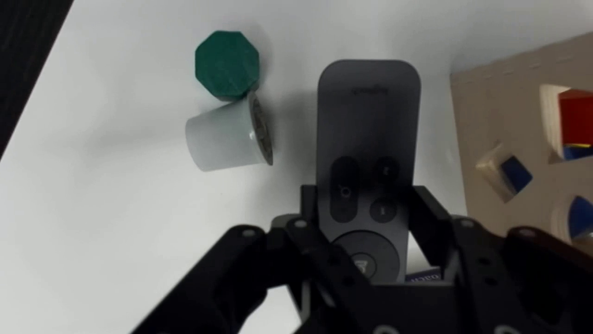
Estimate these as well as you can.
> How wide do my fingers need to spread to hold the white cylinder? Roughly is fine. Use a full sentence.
Width-wise, the white cylinder comes in at 2 in.
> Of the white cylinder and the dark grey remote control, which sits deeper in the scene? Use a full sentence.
Comparing the dark grey remote control and the white cylinder, the more distant object is the white cylinder.
